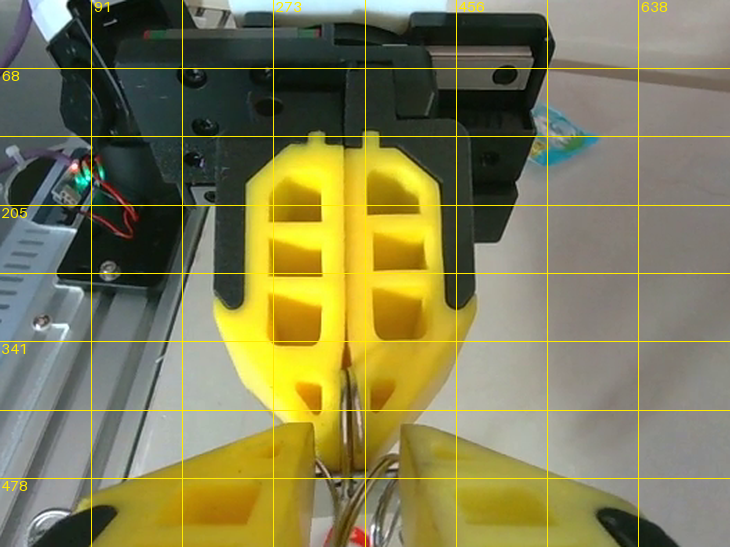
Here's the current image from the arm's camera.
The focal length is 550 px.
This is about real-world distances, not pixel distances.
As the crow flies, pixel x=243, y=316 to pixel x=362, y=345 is 2.2 cm.
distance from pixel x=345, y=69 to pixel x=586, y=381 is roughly 30.1 cm
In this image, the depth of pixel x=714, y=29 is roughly 63.2 cm.
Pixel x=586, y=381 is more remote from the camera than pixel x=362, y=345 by 25.8 cm.
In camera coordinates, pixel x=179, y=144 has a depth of 13.4 cm.
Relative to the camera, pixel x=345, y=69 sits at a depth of 12.0 cm.
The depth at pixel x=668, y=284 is 42.1 cm.
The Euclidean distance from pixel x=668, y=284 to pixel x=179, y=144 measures 40.2 cm.
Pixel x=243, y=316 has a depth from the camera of 10.0 cm.
